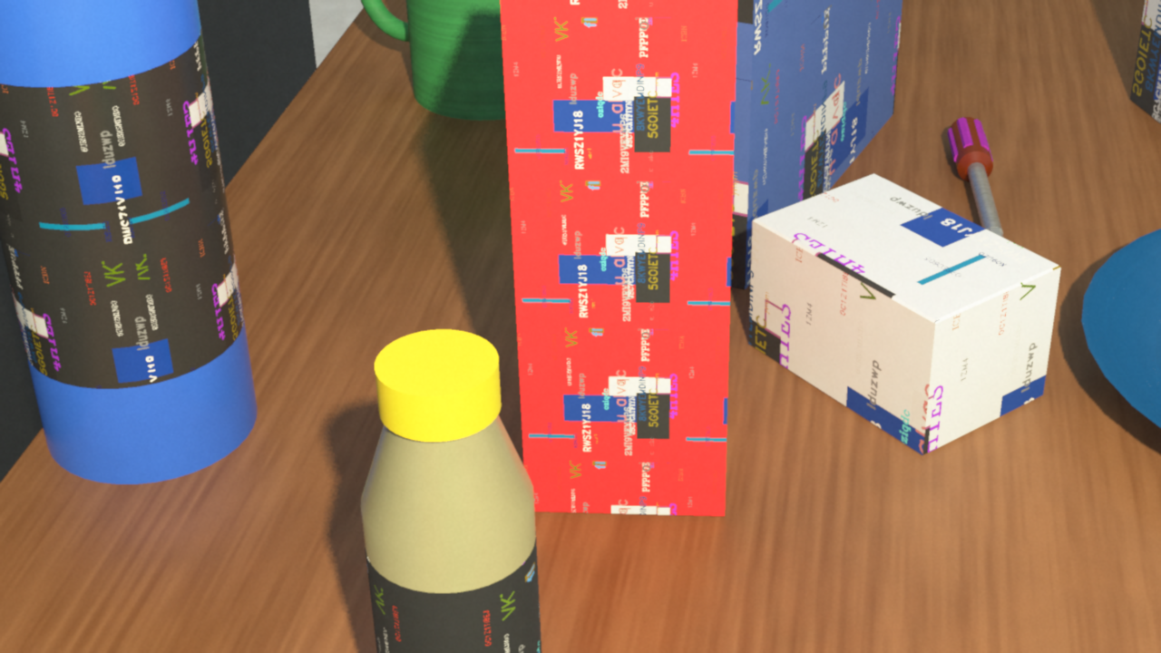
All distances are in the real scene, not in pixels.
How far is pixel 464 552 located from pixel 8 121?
22.1 centimetres

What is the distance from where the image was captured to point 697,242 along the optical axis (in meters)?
0.523

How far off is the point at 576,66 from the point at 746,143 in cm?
18.7

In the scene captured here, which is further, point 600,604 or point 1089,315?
point 1089,315

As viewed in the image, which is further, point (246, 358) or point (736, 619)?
point (246, 358)

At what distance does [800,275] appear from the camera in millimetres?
627

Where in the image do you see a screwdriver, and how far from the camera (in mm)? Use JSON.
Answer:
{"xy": [975, 167], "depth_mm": 769}

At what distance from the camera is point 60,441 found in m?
0.603

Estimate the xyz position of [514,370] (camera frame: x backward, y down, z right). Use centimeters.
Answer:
(-65.8, 1.7, -2.5)

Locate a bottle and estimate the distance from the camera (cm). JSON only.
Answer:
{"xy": [448, 505], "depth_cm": 41.6}

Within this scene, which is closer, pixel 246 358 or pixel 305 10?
pixel 246 358

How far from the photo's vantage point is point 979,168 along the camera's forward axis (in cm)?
76.7

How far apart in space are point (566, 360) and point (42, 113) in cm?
17.9

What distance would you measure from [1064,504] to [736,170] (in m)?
0.187

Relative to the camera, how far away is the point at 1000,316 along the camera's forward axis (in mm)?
596

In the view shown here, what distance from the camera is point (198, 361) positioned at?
0.589 metres

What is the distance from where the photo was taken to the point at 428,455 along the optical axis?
1.357 ft

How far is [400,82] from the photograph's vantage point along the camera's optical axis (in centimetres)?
89.5

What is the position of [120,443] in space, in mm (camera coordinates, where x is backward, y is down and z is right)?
(-592, 40, -158)
